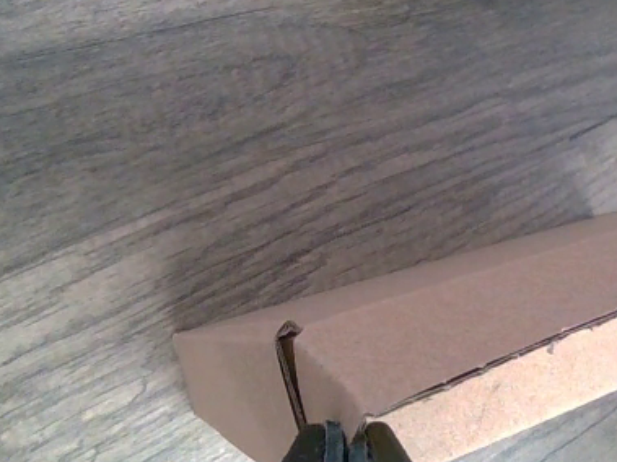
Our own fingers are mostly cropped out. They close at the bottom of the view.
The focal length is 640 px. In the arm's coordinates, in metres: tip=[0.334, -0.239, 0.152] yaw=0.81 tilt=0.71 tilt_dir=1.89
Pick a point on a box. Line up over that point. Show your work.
Box: at (474, 345)
Going straight down, the gripper lands at: (252, 418)
Gap right in the picture ≈ 0.030 m
Gap up in the picture ≈ 0.016 m
Picture right, in the arm's axes = (cos(yaw), sin(yaw)) = (cos(0.81), sin(0.81)) = (0.689, 0.724)
Picture up, in the arm's axes = (-sin(yaw), cos(yaw)) = (-0.724, 0.689)
Move = gap right · picture right + gap up · picture up = 0.030 · (0.689, 0.724) + 0.016 · (-0.724, 0.689) = (0.009, 0.033) m
New position = tip + move = (0.334, -0.239) + (0.009, 0.033) = (0.343, -0.206) m
Length of the move = √(0.009² + 0.033²) = 0.034 m
Lined up to begin with (within 0.02 m)? 0.034 ≥ 0.02, so no
